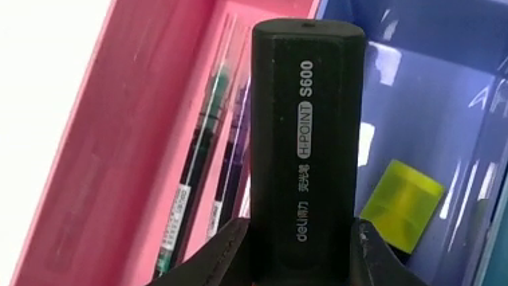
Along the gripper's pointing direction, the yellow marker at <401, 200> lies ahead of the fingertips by 4.8 centimetres.
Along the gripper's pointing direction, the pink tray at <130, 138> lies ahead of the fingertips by 7.2 centimetres.
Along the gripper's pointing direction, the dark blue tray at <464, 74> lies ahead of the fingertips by 10.2 centimetres.
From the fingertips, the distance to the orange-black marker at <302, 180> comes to 2.6 centimetres.
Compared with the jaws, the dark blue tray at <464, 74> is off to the right.
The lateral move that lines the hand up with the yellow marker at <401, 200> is 3.8 centimetres right.
